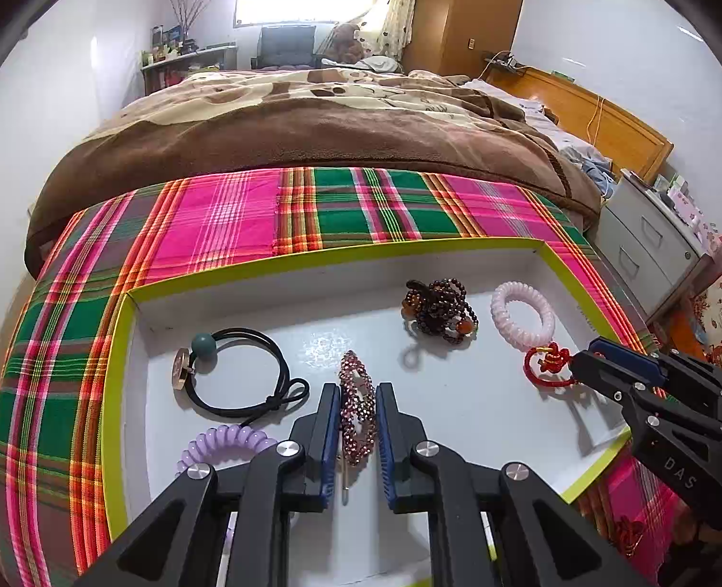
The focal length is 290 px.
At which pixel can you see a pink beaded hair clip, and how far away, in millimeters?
(356,406), 122 millimeters

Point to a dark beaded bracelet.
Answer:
(438, 311)

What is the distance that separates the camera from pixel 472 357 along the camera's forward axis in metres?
0.152

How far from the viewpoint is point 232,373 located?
0.129 metres

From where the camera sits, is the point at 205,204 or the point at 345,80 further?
the point at 345,80

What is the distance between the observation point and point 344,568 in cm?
7.7

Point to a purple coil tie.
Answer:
[225, 443]

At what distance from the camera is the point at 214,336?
0.134 metres

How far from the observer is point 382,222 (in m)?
0.224

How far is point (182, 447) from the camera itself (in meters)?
0.100

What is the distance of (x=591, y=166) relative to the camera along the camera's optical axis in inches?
31.66

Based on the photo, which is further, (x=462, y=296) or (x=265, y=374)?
(x=462, y=296)

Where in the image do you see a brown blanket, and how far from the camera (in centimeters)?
(315,125), 54.6 centimeters

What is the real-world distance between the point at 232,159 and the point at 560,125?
164.7 centimetres

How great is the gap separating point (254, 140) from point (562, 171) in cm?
86.6

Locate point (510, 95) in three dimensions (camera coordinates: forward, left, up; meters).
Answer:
(1.273, -0.868, 1.183)

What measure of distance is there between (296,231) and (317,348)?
0.099 m

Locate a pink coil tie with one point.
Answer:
[521, 316]

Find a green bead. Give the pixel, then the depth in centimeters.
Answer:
[204,346], 12.6 centimeters

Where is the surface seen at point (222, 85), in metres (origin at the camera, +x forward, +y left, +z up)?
(0.776, 0.493, 0.764)

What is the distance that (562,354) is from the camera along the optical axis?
0.463ft

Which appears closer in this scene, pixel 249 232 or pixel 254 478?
pixel 254 478

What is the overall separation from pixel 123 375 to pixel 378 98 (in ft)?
3.065
